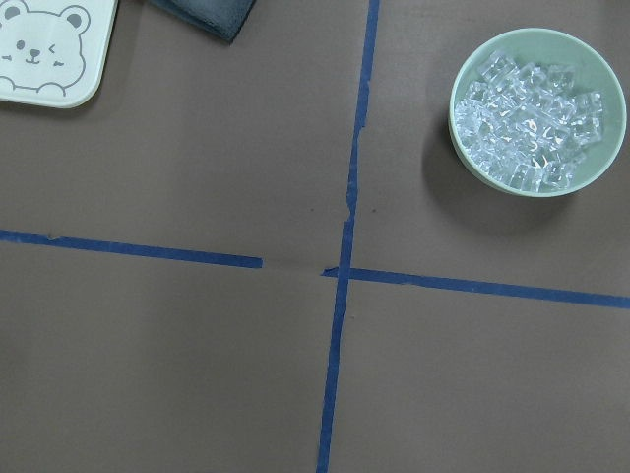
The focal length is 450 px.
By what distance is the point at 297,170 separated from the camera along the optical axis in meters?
0.409

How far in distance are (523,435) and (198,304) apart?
29.7 cm

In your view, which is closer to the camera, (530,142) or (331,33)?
(530,142)

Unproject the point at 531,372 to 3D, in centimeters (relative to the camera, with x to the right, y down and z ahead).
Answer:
(18.2, 11.7, 38.5)

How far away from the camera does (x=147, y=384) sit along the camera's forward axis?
1.289 ft

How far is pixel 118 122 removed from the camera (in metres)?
0.418

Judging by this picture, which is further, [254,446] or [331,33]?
[331,33]

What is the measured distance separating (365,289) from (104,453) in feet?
0.866

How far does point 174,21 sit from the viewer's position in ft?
1.405

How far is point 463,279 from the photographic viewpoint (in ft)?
1.296

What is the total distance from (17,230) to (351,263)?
303 mm

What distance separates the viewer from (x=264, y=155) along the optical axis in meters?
0.411

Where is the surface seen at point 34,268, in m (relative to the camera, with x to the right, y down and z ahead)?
(-0.252, 0.030, 0.406)

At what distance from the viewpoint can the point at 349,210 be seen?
40.4 centimetres

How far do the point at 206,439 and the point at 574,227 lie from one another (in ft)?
1.202

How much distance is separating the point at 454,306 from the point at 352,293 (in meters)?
0.088

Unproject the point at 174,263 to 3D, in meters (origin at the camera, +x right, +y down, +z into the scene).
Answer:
(-0.125, 0.025, 0.403)

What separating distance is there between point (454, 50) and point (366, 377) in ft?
0.998

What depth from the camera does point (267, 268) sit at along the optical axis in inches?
15.77

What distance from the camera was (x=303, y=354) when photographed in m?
0.392
